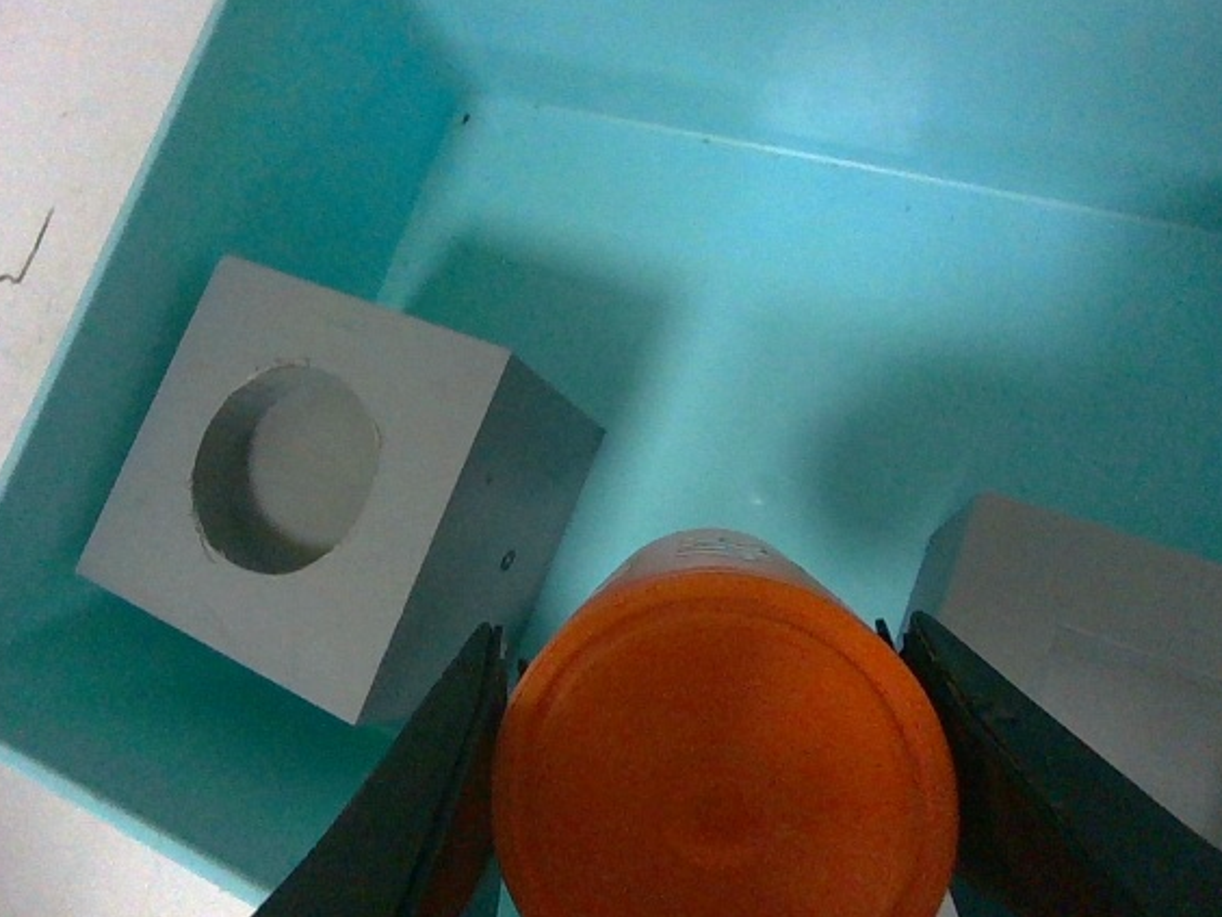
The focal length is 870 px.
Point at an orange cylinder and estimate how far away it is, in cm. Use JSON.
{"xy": [726, 775], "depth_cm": 8.2}
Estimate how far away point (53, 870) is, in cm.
29.1
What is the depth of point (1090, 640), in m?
0.16
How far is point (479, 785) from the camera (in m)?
0.08
